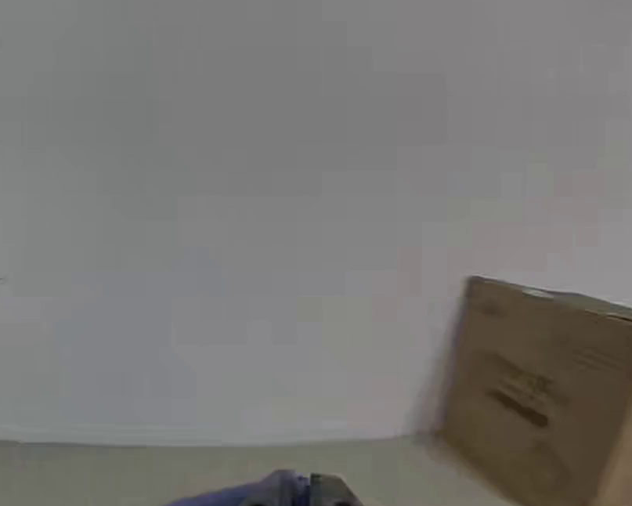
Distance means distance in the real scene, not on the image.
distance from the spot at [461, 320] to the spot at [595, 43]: 115.5 cm
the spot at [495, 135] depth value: 122.7 cm
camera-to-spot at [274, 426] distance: 107.9 cm
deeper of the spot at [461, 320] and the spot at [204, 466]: the spot at [461, 320]
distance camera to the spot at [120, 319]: 92.8 cm
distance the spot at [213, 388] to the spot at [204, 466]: 19.1 cm
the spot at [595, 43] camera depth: 133.4 cm
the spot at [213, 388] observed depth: 101.6 cm
